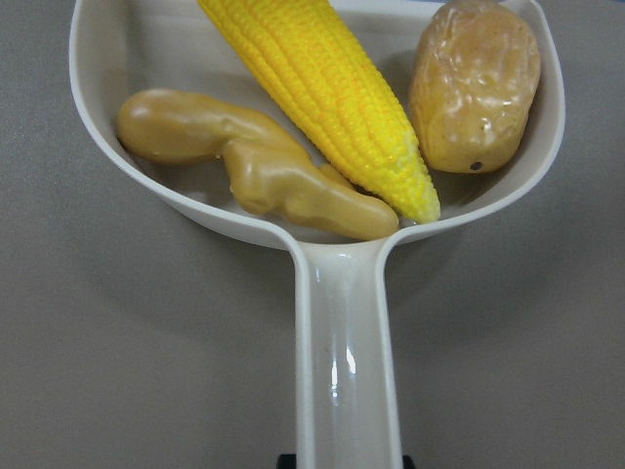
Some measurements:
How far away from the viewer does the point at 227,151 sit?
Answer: Around 19.9 centimeters.
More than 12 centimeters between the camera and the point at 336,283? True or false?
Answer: True.
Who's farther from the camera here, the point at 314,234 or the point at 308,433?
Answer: The point at 314,234.
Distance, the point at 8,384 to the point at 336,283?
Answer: Around 15.0 centimeters.
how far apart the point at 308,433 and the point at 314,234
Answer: Around 10.1 centimeters.
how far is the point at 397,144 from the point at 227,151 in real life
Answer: Around 7.5 centimeters.
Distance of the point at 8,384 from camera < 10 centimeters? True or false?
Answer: False.
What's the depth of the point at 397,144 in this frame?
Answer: Around 19.6 centimeters.
